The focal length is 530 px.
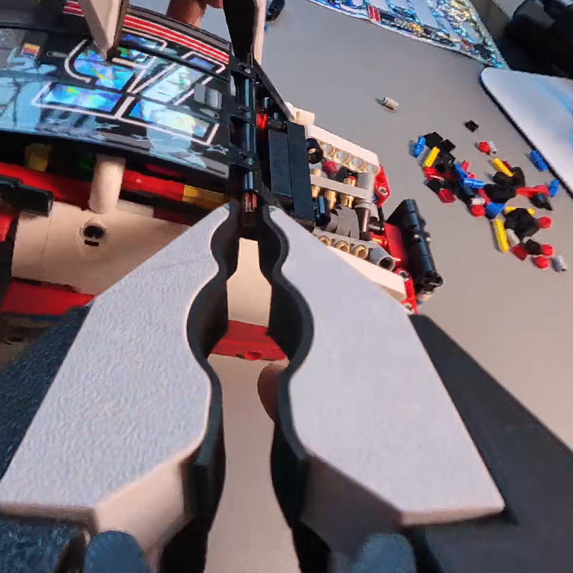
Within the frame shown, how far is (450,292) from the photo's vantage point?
0.877 ft

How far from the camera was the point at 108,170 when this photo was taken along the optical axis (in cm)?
13.9

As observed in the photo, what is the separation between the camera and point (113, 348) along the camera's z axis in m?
0.085

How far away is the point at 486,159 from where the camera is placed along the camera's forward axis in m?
0.359

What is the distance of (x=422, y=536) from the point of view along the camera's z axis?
6.4 cm

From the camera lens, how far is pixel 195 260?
0.108 metres

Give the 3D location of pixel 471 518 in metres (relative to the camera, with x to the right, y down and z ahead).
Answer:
(0.022, 0.027, 0.066)

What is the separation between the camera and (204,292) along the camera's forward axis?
0.326ft

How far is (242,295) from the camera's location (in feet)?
0.534

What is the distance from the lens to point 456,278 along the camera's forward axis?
275mm

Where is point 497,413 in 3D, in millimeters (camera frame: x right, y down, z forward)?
(30, 18, 79)
